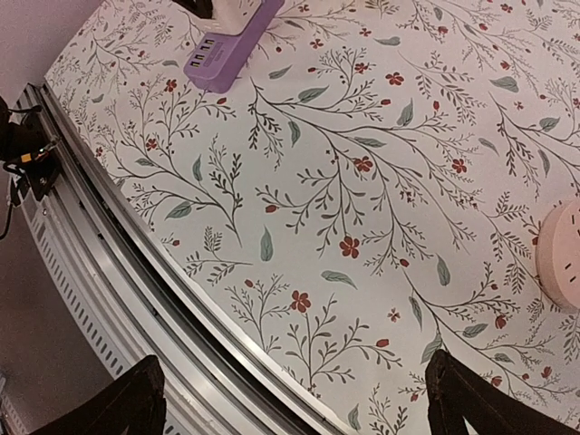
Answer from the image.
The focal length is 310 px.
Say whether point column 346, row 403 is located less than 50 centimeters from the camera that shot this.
Yep

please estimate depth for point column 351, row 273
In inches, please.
10.0 inches

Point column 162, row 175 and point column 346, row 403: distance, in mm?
292 millimeters

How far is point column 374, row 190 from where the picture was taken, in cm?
26.1 centimeters

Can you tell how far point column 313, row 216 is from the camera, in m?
0.270 meters

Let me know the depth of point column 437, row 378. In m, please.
0.084 meters

